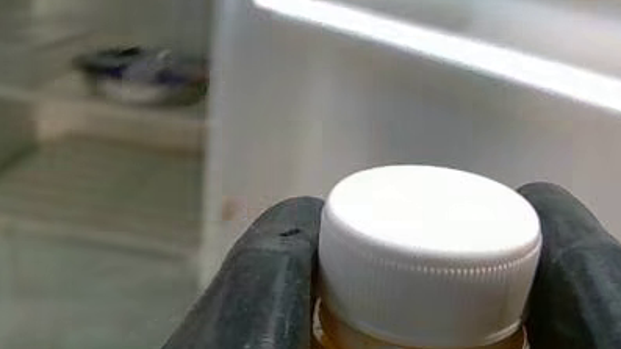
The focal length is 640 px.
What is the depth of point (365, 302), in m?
0.075
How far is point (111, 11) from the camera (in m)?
0.881
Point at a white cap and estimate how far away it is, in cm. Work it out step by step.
Location: (429, 249)
Endpoints: (319, 261), (537, 261)
Size in the image = 537 - 319 = 218 px
True size ~ 2.6 cm
Depth = focal length * true size / size in the image = 640 * 2.6 / 218 = 7.6 cm
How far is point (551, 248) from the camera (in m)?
0.079
